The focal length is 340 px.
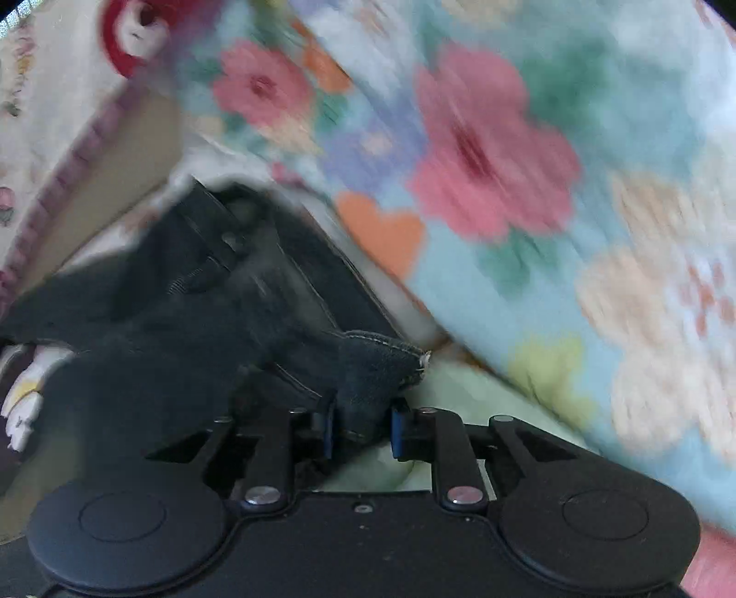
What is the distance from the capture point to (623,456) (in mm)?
122

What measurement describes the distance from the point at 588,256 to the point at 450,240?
9.2 centimetres

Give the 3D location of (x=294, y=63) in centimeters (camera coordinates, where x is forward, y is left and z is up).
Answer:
(40.5, 10.6, 38.6)

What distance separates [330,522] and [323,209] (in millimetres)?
307

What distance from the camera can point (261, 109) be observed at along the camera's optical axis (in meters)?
0.445

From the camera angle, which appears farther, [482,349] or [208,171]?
[208,171]

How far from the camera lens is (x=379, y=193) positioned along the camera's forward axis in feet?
0.897

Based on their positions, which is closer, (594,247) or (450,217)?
(594,247)

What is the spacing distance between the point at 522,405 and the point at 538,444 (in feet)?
0.354

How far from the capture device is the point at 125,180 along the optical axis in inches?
18.67

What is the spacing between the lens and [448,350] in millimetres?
225

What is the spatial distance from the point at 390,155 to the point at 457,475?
294mm

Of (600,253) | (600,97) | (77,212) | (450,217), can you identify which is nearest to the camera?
(600,97)

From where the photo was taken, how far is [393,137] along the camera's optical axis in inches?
11.84

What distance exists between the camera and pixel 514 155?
6.94 inches

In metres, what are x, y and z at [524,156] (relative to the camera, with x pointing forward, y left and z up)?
(0.170, -0.094, 0.096)

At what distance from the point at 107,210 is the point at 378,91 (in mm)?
533

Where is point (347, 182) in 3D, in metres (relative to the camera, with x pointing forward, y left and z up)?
(0.300, 0.017, 0.126)

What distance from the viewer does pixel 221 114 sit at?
0.443 m

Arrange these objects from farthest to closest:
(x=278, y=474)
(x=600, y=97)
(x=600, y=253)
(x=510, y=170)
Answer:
(x=510, y=170) → (x=600, y=253) → (x=600, y=97) → (x=278, y=474)

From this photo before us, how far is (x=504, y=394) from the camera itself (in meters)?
0.183

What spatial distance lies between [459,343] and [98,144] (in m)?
0.624

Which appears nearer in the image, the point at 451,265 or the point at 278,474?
the point at 278,474
